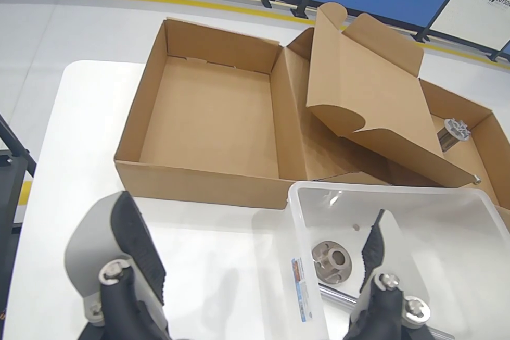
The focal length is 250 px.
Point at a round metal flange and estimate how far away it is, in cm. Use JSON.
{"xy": [330, 260], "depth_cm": 31.7}
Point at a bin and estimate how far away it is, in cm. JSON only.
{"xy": [434, 193], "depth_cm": 31.5}
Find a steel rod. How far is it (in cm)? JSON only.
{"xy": [339, 294], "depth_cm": 30.8}
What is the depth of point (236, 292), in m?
0.294
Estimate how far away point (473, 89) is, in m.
2.030
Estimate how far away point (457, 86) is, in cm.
197.3
